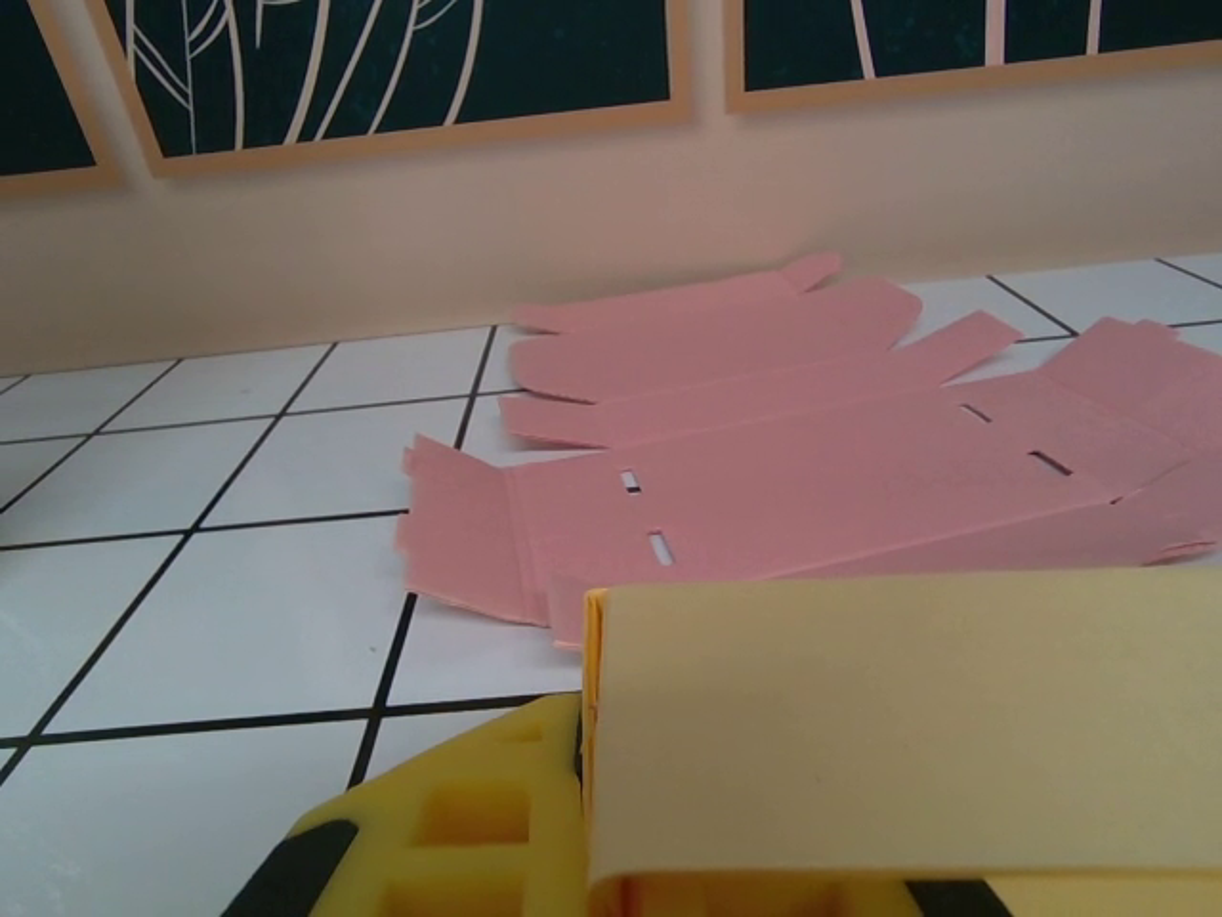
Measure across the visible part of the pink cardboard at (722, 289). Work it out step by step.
Actual span ≈ 19.3 cm
Edge pixels: (523, 326), (839, 269)
Span in the image = √((839 − 523)² + (326 − 269)²) = 321 px
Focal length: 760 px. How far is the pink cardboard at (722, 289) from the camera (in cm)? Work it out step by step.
Distance from the camera = focal length × actual span ÷ span in the image = 760 × 19.3 ÷ 321 = 45.7 cm
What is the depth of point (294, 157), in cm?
45.1
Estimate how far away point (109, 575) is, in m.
0.275
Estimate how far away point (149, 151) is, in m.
0.448
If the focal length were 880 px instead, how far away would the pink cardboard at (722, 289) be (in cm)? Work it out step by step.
Distance from the camera = focal length × actual span ÷ span in the image = 880 × 19.3 ÷ 321 = 52.9 cm
